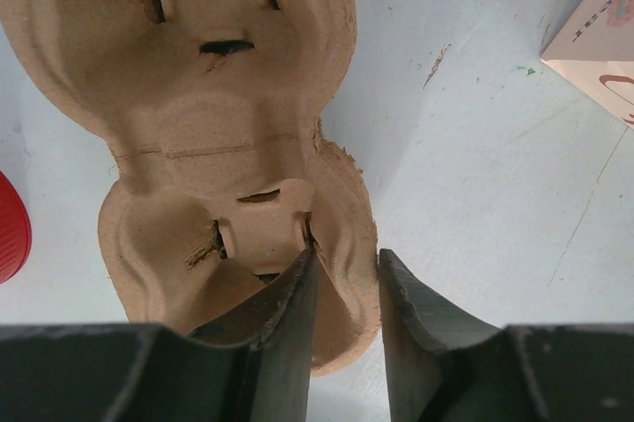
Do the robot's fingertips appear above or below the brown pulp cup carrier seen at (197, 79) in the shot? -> below
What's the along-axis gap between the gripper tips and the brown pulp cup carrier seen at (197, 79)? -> 1.4 centimeters
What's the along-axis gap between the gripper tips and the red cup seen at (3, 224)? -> 4.4 centimeters
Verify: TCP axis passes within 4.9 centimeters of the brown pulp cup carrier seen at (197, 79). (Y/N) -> N
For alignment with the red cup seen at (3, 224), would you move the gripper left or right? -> left
